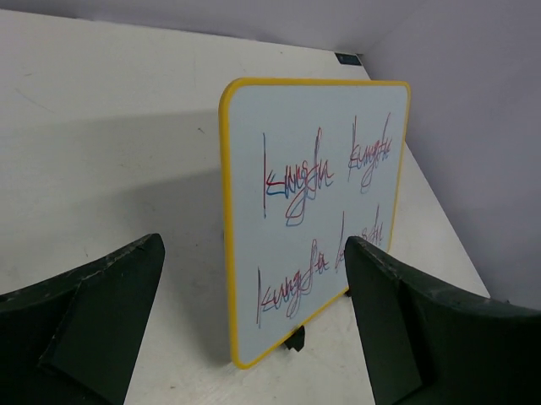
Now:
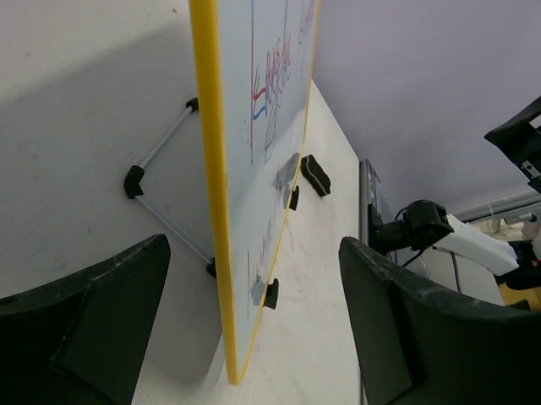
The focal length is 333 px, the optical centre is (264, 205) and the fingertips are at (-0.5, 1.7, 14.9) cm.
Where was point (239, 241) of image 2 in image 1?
[247, 257]
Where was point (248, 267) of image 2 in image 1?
[260, 285]
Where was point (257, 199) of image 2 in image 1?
[274, 243]
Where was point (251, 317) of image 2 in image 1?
[263, 328]
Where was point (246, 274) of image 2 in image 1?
[256, 288]
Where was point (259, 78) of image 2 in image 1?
[274, 175]
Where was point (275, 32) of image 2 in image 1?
[301, 157]
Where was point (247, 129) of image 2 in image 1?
[258, 196]
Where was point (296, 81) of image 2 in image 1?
[350, 191]
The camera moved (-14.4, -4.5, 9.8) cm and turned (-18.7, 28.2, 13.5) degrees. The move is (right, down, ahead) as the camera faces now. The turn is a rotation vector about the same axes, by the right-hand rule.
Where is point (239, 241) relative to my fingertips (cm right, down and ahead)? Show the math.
Match in image 1: (247, 257)
Lens distortion: small
Corrected for the turn = (247, 257) rotated by (18.7, -28.2, -13.5) degrees = (65, 171)
Shift in x = 65 − 239 = -174 px
Pixels from centre = 65 − 264 = -199 px
Depth = (focal length × move right − pixels from centre × move ahead) / shift = (333 × (-14.4) − (-199) × 9.8) / (-174) = (-4795.2 − (-1950.2)) / (-174) = -2845 / (-174) = 16.4 cm
Right of the camera = (x − centre x) × depth / focal length = (239 − 264) × 16.4 / 333 = -1.2 cm
Down from the camera = (y − centre y) × depth / focal length = (241 − 205) × 16.4 / 333 = 1.8 cm
Offset = (right, down, depth) − fingertips = (-1.2, 1.8, 16.4) − (-0.5, 1.7, 14.9) = (-0.7, 0.1, 1.5) cm
Is that point where the fingertips would close? maybe
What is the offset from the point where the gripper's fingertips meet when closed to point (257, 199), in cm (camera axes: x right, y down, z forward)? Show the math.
Match in image 1: (274, 243)
Lens distortion: small
Corrected for the turn = (274, 243) rotated by (18.7, -28.2, -13.5) degrees = (93, 148)
Shift in x = 93 − 257 = -164 px
Pixels from centre = 93 − 264 = -171 px
Depth = (focal length × move right − pixels from centre × move ahead) / shift = (333 × (-14.4) − (-171) × 9.8) / (-164) = (-4795.2 − (-1675.8)) / (-164) = -3119.4 / (-164) = 19.0 cm
Right of the camera = (x − centre x) × depth / focal length = (257 − 264) × 19.0 / 333 = -0.4 cm
Down from the camera = (y − centre y) × depth / focal length = (199 − 205) × 19.0 / 333 = -0.3 cm
Offset = (right, down, depth) − fingertips = (-0.4, -0.3, 19.0) − (-0.5, 1.7, 14.9) = (0.1, -2.0, 4.1) cm
Is that point where the fingertips would close? no
